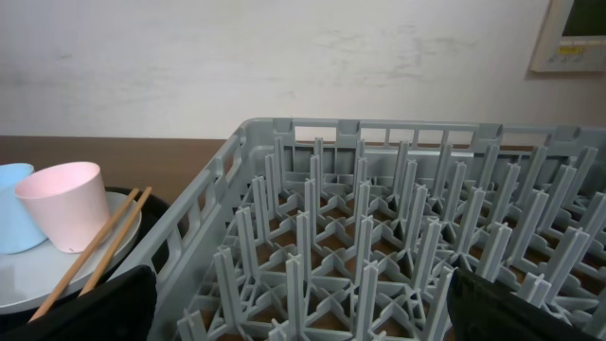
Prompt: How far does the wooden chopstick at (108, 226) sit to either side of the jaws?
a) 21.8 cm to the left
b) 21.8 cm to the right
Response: a

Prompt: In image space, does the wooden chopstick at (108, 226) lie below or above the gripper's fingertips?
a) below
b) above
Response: b

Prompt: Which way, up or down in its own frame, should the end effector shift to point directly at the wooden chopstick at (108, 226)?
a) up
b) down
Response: b

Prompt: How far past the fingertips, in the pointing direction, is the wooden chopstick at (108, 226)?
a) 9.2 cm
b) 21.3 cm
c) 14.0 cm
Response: b

